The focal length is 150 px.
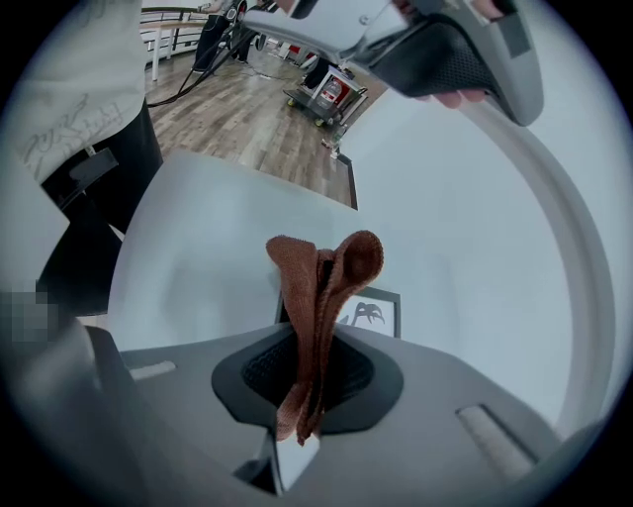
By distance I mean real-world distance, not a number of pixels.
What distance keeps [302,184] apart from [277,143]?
1.849 feet

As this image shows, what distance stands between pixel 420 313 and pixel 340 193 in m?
1.399

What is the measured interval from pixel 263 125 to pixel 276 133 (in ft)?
0.580

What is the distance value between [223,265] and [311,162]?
1574 millimetres

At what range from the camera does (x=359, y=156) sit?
5.172ft

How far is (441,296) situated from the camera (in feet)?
1.342

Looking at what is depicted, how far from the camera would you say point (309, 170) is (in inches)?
53.50

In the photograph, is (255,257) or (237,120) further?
(237,120)

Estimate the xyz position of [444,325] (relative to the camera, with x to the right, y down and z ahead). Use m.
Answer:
(0.432, 0.255, 0.374)

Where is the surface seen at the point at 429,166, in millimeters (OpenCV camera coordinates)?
(791, -572, 805)

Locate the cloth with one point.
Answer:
[321,288]

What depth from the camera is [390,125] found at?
1195mm

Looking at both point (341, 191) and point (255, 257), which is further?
point (341, 191)

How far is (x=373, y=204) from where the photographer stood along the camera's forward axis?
1.223 meters

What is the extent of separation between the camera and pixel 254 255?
0.573 ft

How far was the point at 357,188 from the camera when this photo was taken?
1.473m

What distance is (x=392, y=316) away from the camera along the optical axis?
7.94 inches
